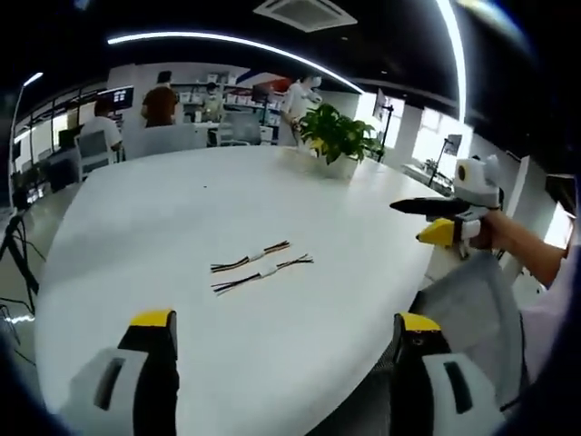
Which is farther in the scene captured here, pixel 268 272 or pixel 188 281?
pixel 268 272

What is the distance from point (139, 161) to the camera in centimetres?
70.7

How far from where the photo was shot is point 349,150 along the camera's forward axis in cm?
75.8

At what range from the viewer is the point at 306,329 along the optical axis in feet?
0.74

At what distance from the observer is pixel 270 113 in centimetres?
520.5

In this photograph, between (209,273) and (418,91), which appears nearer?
(209,273)

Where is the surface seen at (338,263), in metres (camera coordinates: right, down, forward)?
(0.094, 0.072, 0.352)

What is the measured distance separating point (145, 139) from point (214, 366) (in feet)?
3.65

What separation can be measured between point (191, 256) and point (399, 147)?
20.021 feet

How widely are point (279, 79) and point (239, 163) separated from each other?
6587mm

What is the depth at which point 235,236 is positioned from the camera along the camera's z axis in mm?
368

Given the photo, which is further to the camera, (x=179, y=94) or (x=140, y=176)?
(x=179, y=94)

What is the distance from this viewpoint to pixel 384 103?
182.3 cm

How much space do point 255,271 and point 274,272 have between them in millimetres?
31

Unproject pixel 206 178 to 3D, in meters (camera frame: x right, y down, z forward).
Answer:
(-0.281, -0.162, 0.599)

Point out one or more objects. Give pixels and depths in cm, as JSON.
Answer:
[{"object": "white bench", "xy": [163, 208], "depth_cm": 40.3}, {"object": "potted plant", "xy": [340, 136], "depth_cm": 72.7}]

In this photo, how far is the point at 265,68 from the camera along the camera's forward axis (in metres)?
4.69

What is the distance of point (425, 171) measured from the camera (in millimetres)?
3426
